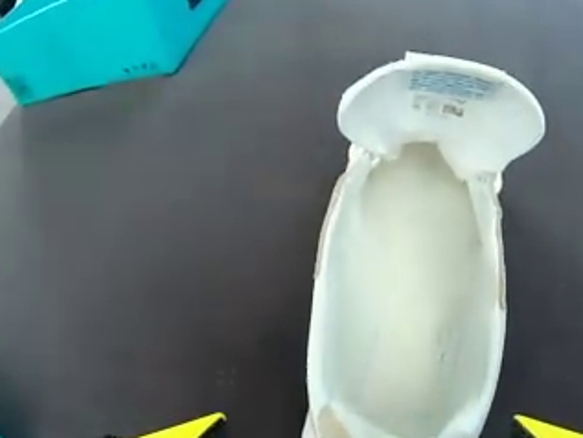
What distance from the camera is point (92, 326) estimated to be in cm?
27.3

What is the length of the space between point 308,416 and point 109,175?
28.8cm

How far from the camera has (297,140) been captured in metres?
0.33

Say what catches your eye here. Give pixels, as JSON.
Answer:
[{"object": "shoe", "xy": [412, 265]}]

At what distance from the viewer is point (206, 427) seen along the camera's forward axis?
0.09 metres

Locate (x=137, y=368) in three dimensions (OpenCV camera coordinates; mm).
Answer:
(-115, 101, 250)

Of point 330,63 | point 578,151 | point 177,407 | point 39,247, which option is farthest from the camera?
point 330,63

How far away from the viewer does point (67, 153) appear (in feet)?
1.28

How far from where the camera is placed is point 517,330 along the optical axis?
220 mm

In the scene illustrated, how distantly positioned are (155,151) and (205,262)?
0.14 meters

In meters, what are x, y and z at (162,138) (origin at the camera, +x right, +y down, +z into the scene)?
(-0.129, -0.080, 0.365)

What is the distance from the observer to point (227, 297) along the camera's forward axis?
267mm

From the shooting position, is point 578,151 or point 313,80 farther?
point 313,80

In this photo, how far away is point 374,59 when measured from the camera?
38.6 centimetres

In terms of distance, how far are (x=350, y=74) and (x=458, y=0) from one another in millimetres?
246

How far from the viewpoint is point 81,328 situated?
0.897 ft

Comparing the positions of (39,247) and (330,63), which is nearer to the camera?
(39,247)

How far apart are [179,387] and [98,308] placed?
9.9 cm
